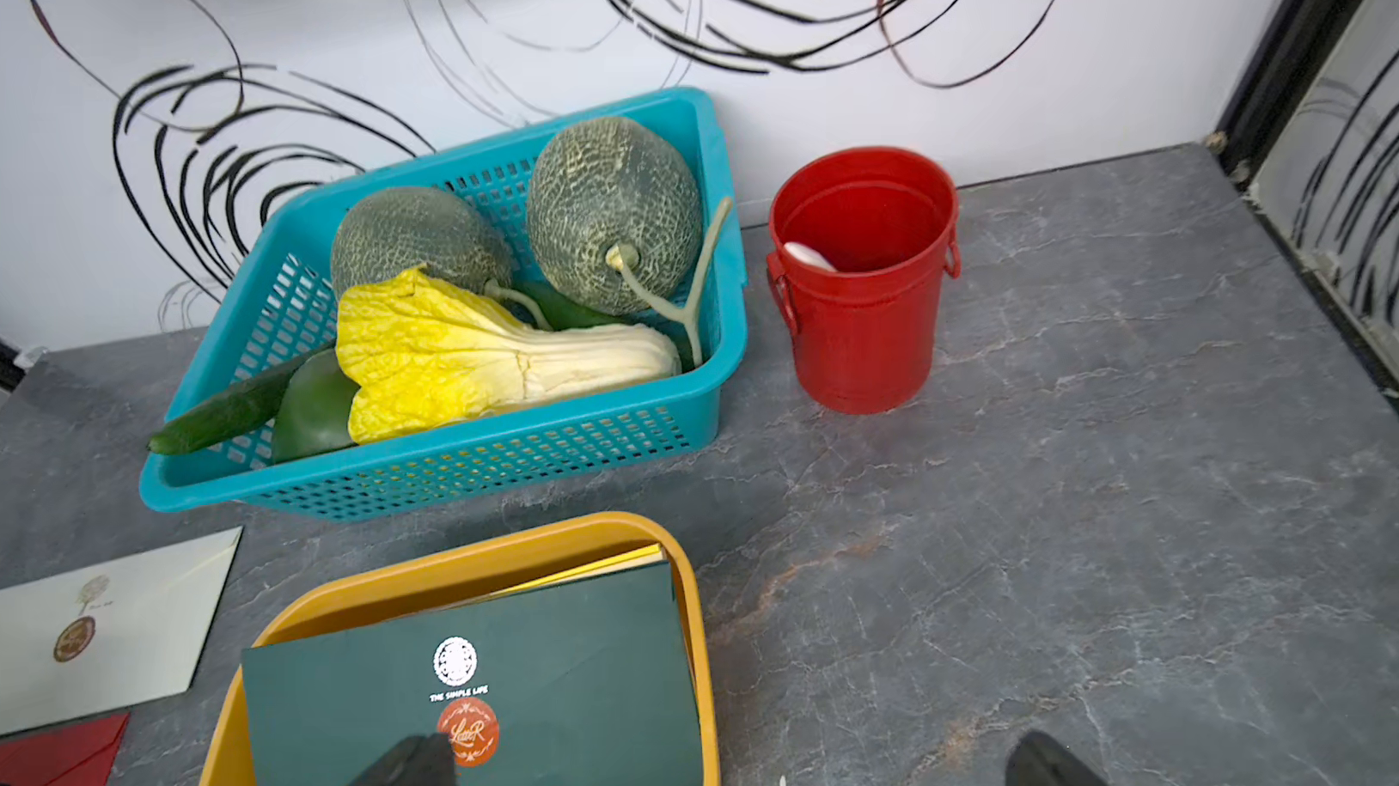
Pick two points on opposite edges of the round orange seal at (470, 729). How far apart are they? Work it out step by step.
Physical size ≈ 3.1 cm
Opposite edges: (453, 701), (489, 759)
Size in pixels = √((489 - 453)² + (759 - 701)²) = 68 px
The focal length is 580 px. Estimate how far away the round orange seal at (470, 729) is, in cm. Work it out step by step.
Depth = focal length · physical size / size in pixels = 580 · 3.1 / 68 = 26.4 cm
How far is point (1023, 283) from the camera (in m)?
0.40
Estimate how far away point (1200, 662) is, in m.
0.27
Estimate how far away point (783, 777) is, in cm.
28.2
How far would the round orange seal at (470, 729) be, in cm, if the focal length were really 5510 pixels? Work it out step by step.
Depth = focal length · physical size / size in pixels = 5510 · 3.1 / 68 = 251.2 cm
